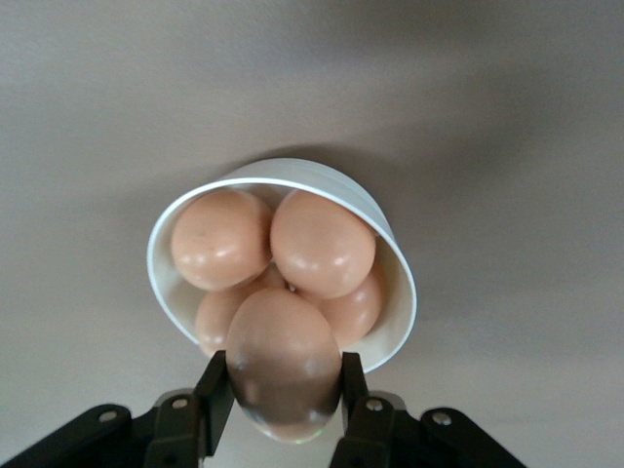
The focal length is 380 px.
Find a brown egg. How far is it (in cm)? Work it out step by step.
Location: (283, 355)
Endpoints: (283, 289), (283, 441)
Size in pixels = 441 - 289 = 152 px
Physical size ≈ 5.4 cm
Distance = focal length × physical size / size in pixels = 380 × 5.4 / 152 = 13.5 cm
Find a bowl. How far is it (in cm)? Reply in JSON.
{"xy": [269, 179], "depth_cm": 13.3}
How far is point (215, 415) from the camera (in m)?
0.129
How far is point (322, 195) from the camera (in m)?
0.132
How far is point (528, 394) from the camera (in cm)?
24.4
